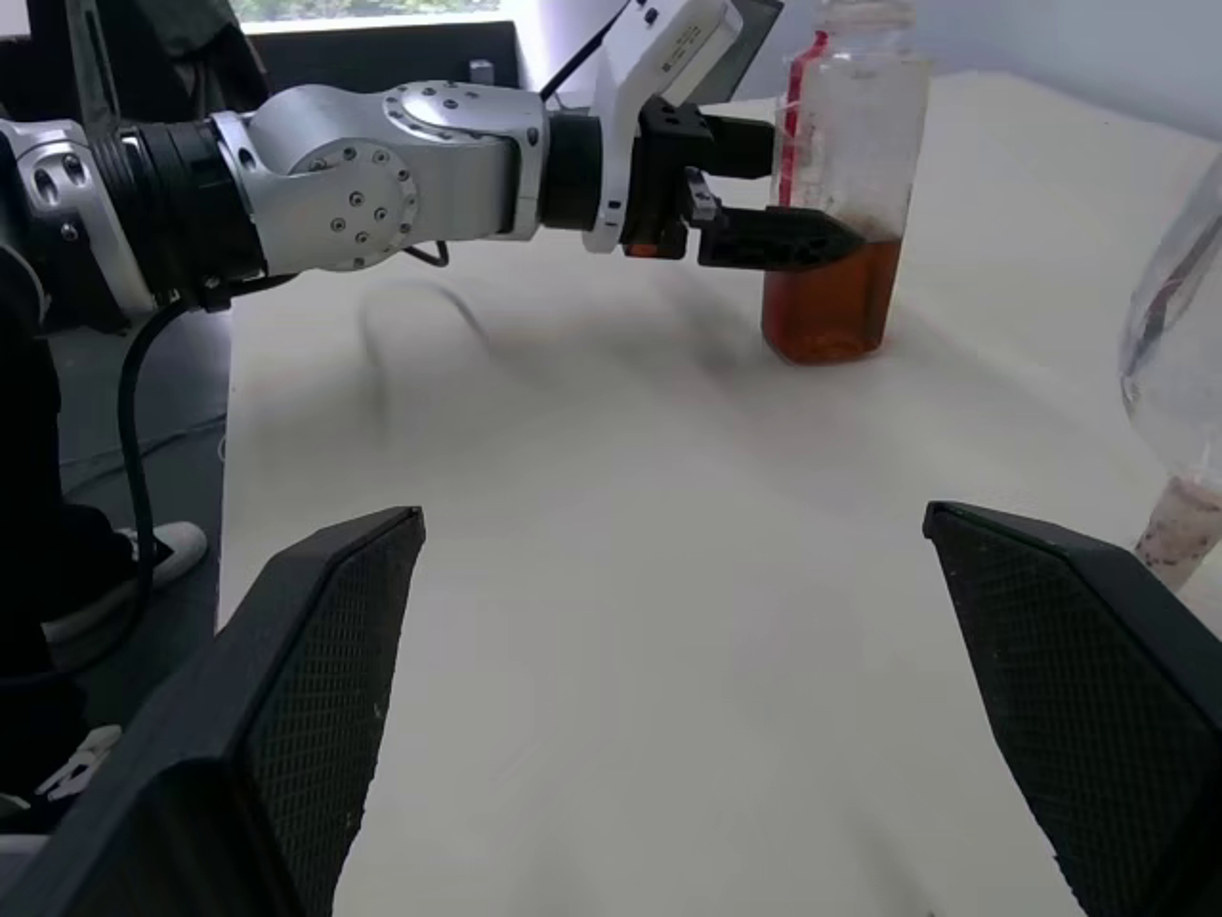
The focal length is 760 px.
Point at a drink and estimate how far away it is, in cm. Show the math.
Position in the image: (825, 314)
Endpoints: (764, 330), (892, 291)
Apparent size = √((892 - 764)² + (330 - 291)²) = 134 px
Actual size ≈ 6.5 cm
Distance from the camera = focal length × actual size / apparent size = 760 × 6.5 / 134 = 36.9 cm
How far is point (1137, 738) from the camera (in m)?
0.064
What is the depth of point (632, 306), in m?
0.431
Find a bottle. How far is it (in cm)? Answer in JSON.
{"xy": [850, 115], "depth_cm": 31.4}
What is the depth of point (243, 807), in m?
0.057
